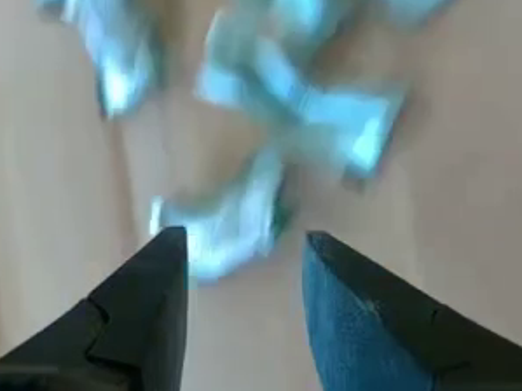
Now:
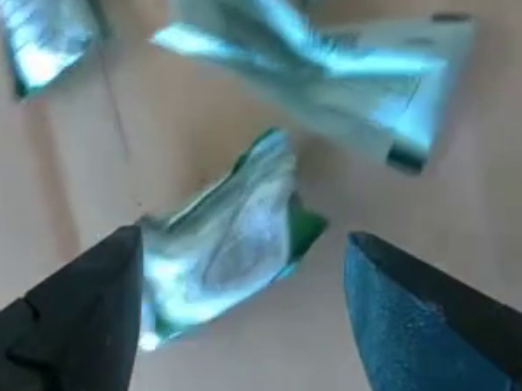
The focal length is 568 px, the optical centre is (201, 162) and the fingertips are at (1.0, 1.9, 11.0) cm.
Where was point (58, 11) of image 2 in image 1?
[133, 60]
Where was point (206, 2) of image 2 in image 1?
[230, 63]
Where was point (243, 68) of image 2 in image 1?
[251, 106]
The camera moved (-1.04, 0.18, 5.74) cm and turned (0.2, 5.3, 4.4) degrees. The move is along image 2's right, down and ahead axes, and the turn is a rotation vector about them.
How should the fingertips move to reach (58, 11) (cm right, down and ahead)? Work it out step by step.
Same point in image 1: (133, 60)
Lens distortion: small
Corrected for the turn = (133, 60) rotated by (-0.2, -5.3, -4.4) degrees = (71, 68)
Shift in y = 68 - 11 = 57 px
Pixels from centre = 68 - 162 = -94 px
Depth = (focal length * move down - pixels from centre * move ahead) / shift = (568 * 0.18 - (-94) * 5.74) / 57 = (102.24 - (-539.56)) / 57 = 641.8 / 57 = 11.3 cm
Right of the camera = (x - centre x) * depth / focal length = (58 - 201) * 11.3 / 568 = -2.8 cm
Down from the camera = (y - centre y) * depth / focal length = (11 - 162) * 11.3 / 568 = -3.0 cm
Offset = (right, down, depth) - fingertips = (-2.8, -3.0, 11.3) - (1.0, 1.9, 11.0) = (-3.8, -4.9, 0.3) cm
Between the fingers? no
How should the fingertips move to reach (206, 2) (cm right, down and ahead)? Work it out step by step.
Same point in image 1: (230, 63)
Lens distortion: small
Corrected for the turn = (230, 63) rotated by (-0.2, -5.3, -4.4) degrees = (170, 65)
Shift in y = 65 - 2 = 63 px
Pixels from centre = 65 - 162 = -97 px
Depth = (focal length * move down - pixels from centre * move ahead) / shift = (568 * 0.18 - (-97) * 5.74) / 63 = (102.24 - (-556.78)) / 63 = 659.02 / 63 = 10.5 cm
Right of the camera = (x - centre x) * depth / focal length = (206 - 201) * 10.5 / 568 = 0.1 cm
Down from the camera = (y - centre y) * depth / focal length = (2 - 162) * 10.5 / 568 = -3.0 cm
Offset = (right, down, depth) - fingertips = (0.1, -3.0, 10.5) - (1.0, 1.9, 11.0) = (-0.9, -4.9, -0.5) cm
Between the fingers? no
